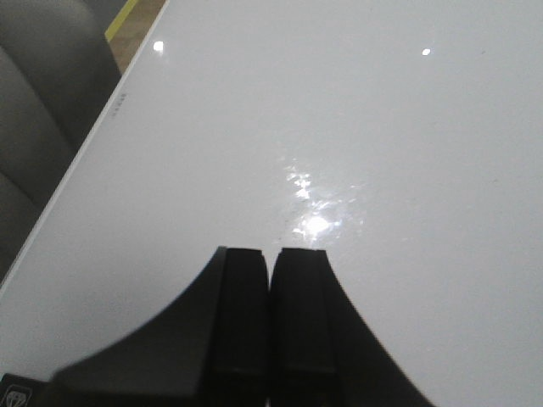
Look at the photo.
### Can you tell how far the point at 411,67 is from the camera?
55 centimeters

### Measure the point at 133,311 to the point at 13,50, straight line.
45 centimeters

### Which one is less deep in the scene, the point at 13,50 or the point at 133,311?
the point at 133,311

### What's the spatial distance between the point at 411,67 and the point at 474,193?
21 centimeters

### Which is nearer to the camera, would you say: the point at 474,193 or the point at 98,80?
the point at 474,193

